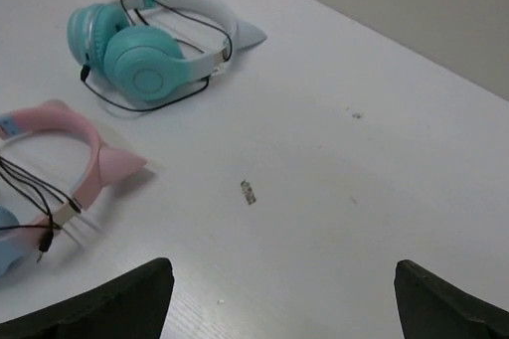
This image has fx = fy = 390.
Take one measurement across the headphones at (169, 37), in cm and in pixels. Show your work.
Actual size ≈ 20.0 cm
Opposite edges: (82, 65), (237, 17)
Size in the image = √((237 − 82)² + (65 − 17)²) = 162 px
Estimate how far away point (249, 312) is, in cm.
36.7
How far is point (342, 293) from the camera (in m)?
0.377
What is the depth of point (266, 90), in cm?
49.3
